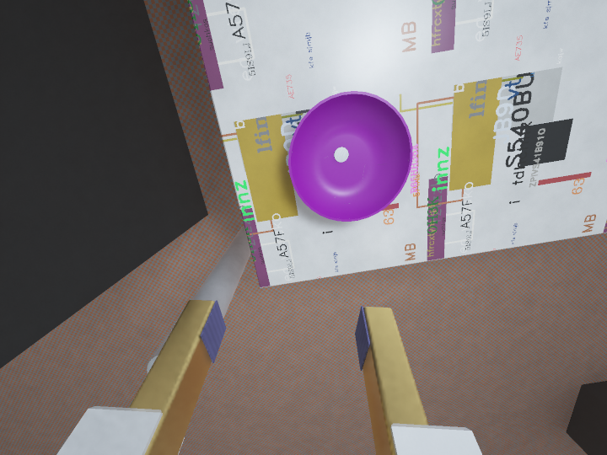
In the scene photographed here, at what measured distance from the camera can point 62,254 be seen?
41.1cm

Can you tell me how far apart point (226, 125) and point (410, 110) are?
24.4 centimetres

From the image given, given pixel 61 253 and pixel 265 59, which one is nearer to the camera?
pixel 265 59

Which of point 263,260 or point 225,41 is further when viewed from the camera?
point 263,260

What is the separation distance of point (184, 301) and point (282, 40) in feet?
4.187

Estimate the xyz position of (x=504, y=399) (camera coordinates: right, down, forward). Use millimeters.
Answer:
(1380, 1183, 1563)

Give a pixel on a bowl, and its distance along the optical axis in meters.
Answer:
[366, 162], 0.317 meters

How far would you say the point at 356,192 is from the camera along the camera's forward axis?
32.8cm

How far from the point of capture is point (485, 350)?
1.410m

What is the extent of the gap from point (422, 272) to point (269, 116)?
1.207m

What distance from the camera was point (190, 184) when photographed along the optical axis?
3.092 feet

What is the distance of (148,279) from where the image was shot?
1.160 m

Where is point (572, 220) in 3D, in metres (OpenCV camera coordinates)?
(0.428, -0.011, 0.363)

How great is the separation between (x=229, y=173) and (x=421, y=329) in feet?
4.485

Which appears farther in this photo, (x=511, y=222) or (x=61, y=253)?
(x=61, y=253)

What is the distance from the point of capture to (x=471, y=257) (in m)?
1.199

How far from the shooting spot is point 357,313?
128.1cm

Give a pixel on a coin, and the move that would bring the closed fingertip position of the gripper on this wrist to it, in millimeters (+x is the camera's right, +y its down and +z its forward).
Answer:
[341,154], offset (58, -144, 198)

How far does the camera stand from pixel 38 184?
1.281 feet
